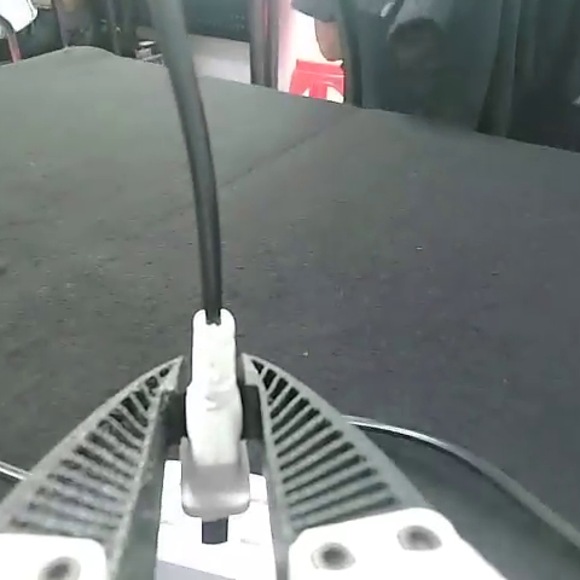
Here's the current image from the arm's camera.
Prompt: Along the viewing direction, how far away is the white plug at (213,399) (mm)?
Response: 117 millimeters

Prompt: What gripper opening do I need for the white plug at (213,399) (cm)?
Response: 1.2 centimeters

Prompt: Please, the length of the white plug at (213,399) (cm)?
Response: 4.4 centimeters

